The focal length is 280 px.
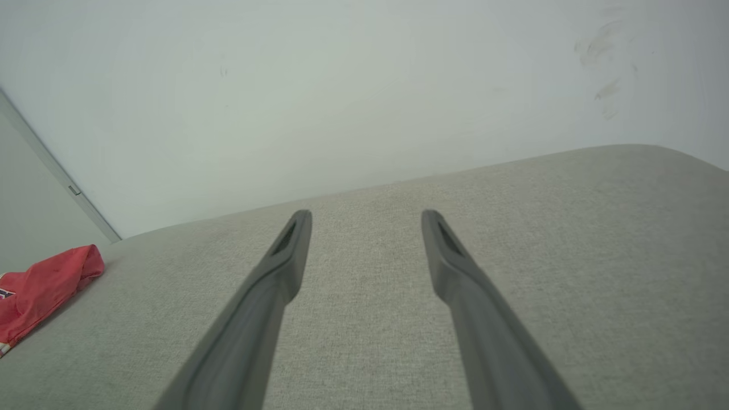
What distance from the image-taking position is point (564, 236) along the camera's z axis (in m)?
0.264

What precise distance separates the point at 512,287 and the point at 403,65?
47.1 cm

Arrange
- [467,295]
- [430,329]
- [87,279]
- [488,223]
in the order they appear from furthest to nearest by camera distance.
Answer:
[87,279], [488,223], [430,329], [467,295]

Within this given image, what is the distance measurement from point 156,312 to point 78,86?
0.723m

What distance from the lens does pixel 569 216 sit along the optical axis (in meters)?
0.285

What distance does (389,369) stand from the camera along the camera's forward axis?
0.203m

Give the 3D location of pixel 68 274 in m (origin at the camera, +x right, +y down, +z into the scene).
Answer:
(-0.462, 0.113, 0.411)

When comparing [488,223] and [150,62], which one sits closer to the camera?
[488,223]

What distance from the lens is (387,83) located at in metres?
0.570

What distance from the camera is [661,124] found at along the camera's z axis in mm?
532

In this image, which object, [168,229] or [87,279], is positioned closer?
[87,279]

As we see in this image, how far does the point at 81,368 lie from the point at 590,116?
34.90 inches

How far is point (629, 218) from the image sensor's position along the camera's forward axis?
262mm

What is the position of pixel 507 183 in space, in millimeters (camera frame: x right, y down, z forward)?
(196, -25, 374)

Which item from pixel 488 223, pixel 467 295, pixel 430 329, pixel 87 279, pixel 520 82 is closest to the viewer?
pixel 467 295

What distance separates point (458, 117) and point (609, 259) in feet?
1.385

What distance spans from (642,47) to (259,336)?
2.440 ft

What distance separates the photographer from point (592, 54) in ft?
1.613

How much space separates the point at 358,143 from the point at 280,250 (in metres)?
0.576

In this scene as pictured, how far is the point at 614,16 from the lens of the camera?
0.458 m

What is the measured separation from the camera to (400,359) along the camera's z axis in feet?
0.677

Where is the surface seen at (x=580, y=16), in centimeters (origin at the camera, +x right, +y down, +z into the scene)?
(38.4, -33.0, 46.7)
